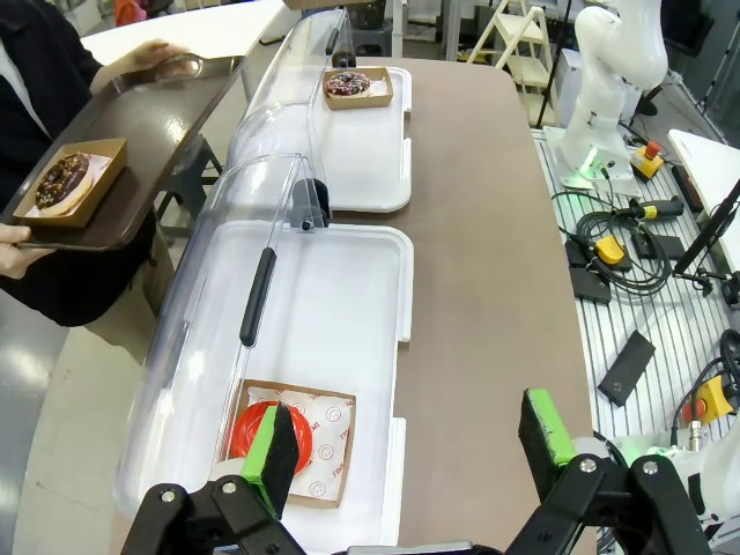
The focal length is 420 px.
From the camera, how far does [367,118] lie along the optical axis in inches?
31.15

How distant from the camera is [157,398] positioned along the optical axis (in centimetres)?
45.6

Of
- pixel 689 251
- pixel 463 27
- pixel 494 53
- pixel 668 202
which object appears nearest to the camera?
pixel 689 251

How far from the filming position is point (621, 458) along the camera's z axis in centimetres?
53.7

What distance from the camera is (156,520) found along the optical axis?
0.255 feet

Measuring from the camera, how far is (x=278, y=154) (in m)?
0.49

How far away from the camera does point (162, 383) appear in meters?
0.47

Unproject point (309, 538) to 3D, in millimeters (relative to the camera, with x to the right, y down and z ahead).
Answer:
(-66, 279, 398)

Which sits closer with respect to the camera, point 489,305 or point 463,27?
point 489,305

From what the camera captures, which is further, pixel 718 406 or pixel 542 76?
pixel 542 76

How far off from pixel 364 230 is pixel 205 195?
1.24m

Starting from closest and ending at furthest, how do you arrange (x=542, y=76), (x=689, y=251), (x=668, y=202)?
(x=689, y=251)
(x=668, y=202)
(x=542, y=76)

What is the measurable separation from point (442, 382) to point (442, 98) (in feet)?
2.06

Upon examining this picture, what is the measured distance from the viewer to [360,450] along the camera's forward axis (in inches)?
18.00

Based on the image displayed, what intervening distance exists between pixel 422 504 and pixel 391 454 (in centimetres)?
7.1

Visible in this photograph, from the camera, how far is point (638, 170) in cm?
93.3

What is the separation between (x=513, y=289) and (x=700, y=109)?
11.686ft

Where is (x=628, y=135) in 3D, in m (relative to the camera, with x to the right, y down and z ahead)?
(1.583, -0.900, 2.114)

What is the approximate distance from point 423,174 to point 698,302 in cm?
68.0

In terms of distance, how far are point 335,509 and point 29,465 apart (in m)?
1.61

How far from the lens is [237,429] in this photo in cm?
44.5

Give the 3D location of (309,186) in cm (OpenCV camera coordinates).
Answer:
(-7.9, -12.7, 54.1)

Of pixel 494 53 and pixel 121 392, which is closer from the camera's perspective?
pixel 121 392
